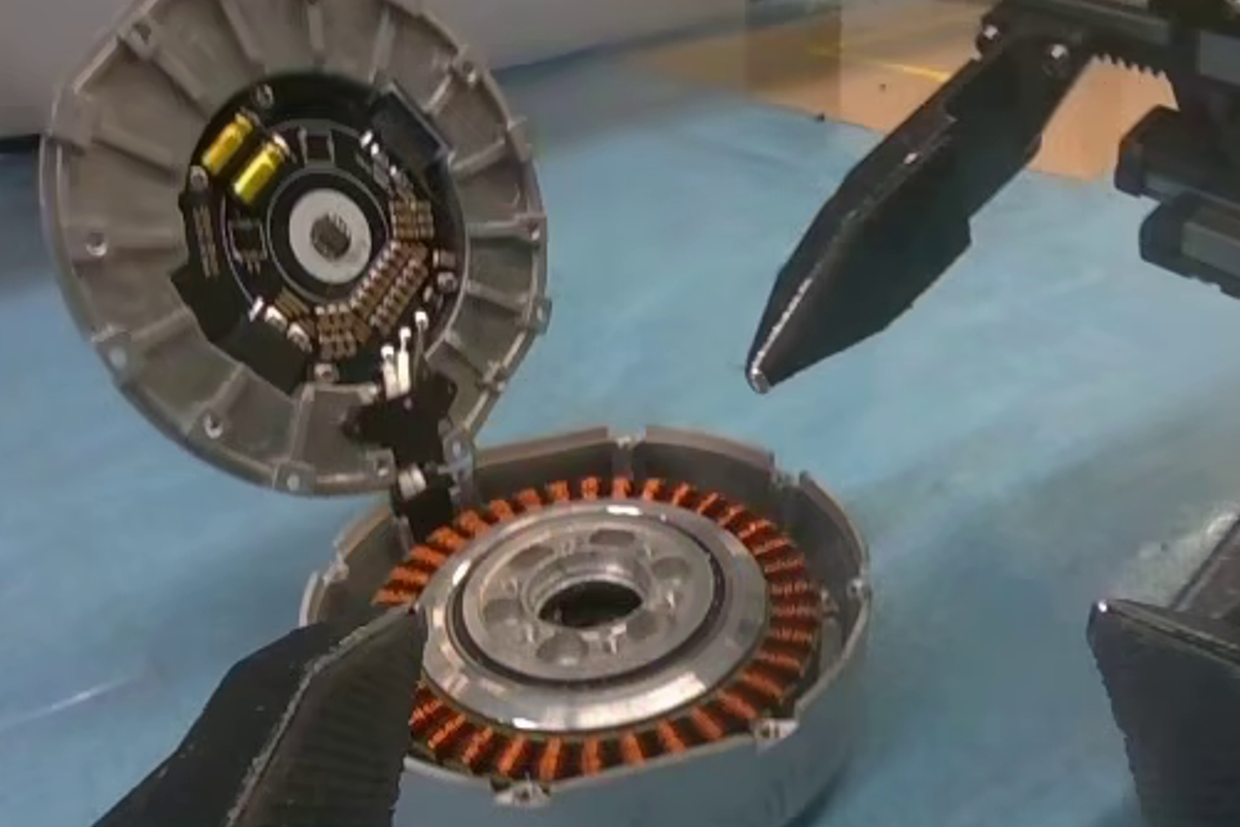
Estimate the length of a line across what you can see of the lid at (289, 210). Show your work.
Actual span ≈ 8.6 cm
Edges: (102, 42), (496, 395)
Span in pixels = √((496 - 102)² + (395 - 42)²) = 529 px
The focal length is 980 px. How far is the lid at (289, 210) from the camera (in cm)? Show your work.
Depth = focal length × actual span / span in pixels = 980 × 8.6 / 529 = 15.9 cm
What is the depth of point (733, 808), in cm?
13.6
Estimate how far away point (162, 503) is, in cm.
24.1
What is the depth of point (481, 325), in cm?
19.3
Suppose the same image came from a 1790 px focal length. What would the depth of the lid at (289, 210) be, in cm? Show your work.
Depth = focal length × actual span / span in pixels = 1790 × 8.6 / 529 = 29.1 cm
